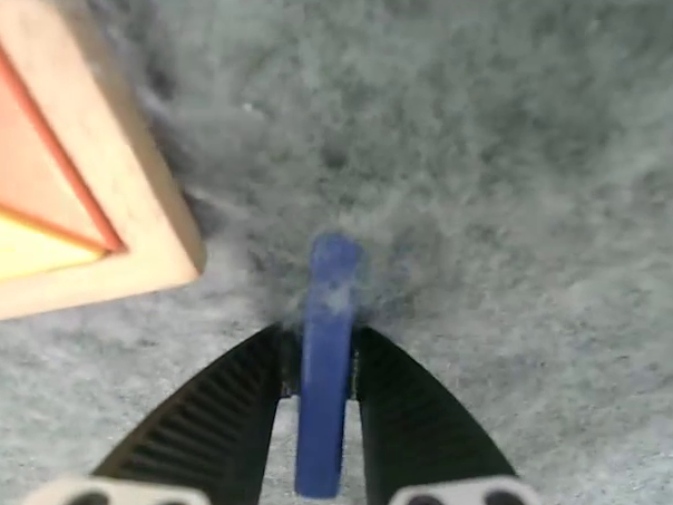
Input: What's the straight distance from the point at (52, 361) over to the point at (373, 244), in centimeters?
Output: 8.6 centimeters
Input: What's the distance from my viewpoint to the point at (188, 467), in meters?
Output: 0.083 meters
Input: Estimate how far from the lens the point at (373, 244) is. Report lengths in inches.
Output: 4.2 inches
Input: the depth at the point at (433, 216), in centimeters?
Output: 10.2 centimeters
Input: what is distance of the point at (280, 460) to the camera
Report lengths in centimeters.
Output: 17.2 centimeters
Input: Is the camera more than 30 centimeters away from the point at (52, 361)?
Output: No
